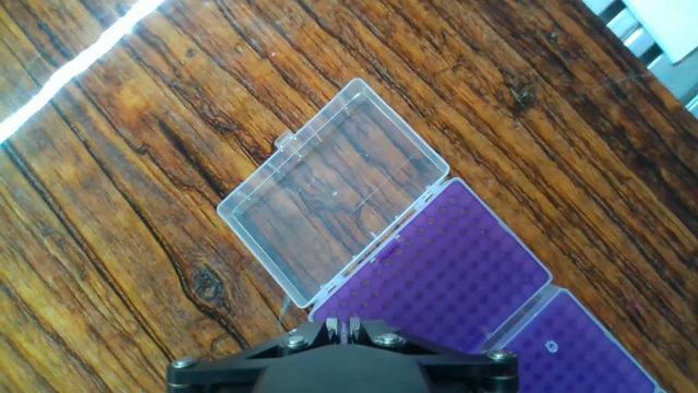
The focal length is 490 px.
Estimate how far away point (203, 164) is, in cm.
33.6
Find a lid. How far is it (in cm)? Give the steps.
Position in the image: (350, 170)
Edges: (260, 261), (401, 118)
Span in pixels = √((401 - 260)² + (261 - 118)²) = 201 px
Physical span ≈ 13.6 cm
Distance from the camera = focal length × physical span / span in pixels = 490 × 13.6 / 201 = 33.2 cm
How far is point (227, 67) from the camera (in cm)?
33.7
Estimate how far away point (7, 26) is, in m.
0.337
